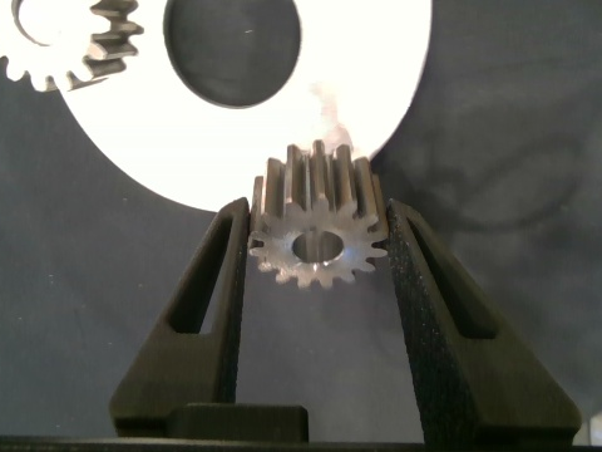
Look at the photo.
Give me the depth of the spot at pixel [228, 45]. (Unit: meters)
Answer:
Approximately 0.150 meters.
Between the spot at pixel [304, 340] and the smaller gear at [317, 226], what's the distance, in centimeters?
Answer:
Estimated: 11.3 centimeters.
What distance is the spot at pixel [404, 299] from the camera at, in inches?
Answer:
4.2 inches.
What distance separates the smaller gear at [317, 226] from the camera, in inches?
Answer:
The camera is 4.6 inches from the smaller gear at [317, 226].
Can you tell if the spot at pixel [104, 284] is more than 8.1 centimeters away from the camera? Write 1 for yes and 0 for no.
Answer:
1
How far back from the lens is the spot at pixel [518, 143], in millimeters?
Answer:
The camera is 171 millimeters from the spot at pixel [518, 143].
